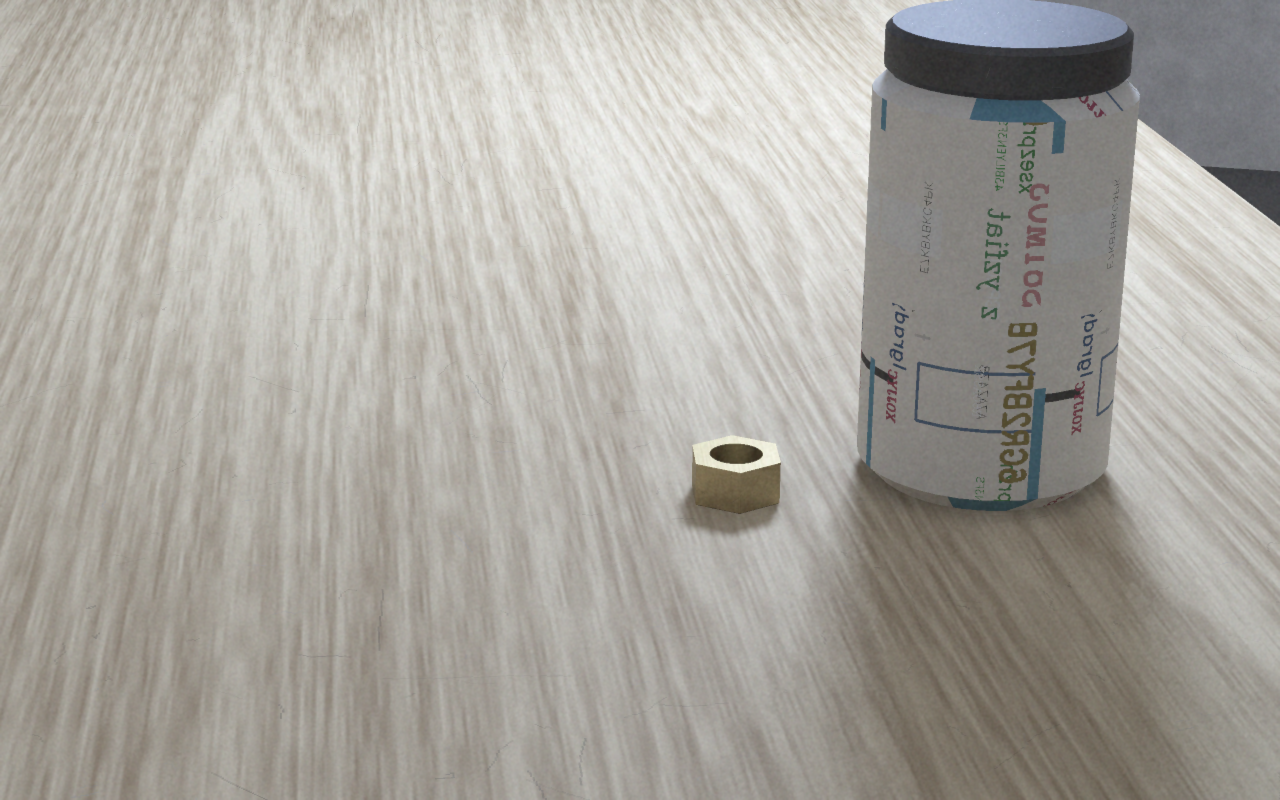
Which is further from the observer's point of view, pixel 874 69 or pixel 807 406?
pixel 874 69

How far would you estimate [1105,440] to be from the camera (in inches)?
27.40

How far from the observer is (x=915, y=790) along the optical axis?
0.539 meters

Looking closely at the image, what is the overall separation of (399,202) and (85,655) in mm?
421

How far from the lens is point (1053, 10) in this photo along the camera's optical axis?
2.243ft

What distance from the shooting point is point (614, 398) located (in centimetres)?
77.4

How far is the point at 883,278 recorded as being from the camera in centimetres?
67.9

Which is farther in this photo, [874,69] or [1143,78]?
[1143,78]

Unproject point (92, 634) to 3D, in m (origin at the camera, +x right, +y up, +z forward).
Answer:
(-0.147, -0.063, 0.611)

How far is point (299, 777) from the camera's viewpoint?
543mm

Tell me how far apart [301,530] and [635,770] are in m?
0.168

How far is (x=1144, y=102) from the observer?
3488 millimetres

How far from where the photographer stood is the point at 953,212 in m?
0.653

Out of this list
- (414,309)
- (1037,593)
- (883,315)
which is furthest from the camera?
(414,309)

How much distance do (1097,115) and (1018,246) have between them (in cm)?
4.3

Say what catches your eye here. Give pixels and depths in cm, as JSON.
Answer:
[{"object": "jar", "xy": [995, 250], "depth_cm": 65.3}]

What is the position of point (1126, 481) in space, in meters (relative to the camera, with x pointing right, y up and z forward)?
(0.151, -0.025, 0.710)

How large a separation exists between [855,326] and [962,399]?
0.175 m
